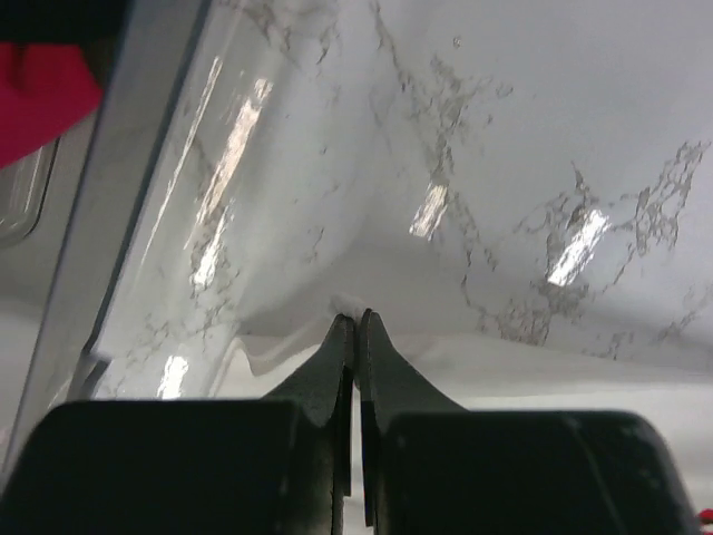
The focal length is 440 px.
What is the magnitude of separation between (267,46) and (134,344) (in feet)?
0.49

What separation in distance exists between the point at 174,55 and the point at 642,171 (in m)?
0.19

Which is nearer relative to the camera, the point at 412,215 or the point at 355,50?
the point at 355,50

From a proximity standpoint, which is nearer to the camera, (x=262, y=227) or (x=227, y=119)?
(x=227, y=119)

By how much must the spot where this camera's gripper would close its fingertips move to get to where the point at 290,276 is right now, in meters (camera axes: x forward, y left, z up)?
(0.047, 0.031, 0.015)

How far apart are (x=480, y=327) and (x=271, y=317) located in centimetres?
10.1

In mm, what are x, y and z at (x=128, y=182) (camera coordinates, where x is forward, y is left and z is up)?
(173, 94, 35)

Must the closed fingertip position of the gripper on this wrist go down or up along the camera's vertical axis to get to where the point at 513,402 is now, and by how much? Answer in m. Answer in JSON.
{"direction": "down", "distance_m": 0.055}

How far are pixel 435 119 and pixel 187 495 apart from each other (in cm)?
16.2

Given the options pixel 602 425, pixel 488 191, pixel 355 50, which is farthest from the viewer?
pixel 488 191

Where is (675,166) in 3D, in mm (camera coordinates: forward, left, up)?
(181, -132, 43)

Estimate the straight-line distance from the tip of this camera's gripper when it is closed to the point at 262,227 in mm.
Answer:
65

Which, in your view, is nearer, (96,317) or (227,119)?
(227,119)

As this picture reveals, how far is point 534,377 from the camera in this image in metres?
0.23

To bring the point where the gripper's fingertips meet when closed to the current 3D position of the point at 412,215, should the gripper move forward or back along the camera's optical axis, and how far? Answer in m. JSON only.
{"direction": "forward", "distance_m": 0.037}

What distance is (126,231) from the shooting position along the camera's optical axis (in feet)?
0.60

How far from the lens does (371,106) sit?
6.51 inches

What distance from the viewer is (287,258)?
0.19 meters

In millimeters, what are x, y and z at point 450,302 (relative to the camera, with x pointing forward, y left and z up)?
(207, -42, -16)

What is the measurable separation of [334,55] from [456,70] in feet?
0.15

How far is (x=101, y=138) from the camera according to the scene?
16.4 centimetres

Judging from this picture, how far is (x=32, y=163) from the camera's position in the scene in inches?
6.58

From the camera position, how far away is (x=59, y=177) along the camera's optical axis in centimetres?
17.1

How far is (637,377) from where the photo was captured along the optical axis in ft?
0.77

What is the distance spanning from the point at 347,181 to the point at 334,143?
0.052 feet

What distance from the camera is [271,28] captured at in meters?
0.15

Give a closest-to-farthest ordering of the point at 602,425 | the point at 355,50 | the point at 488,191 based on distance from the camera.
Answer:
the point at 602,425 < the point at 355,50 < the point at 488,191
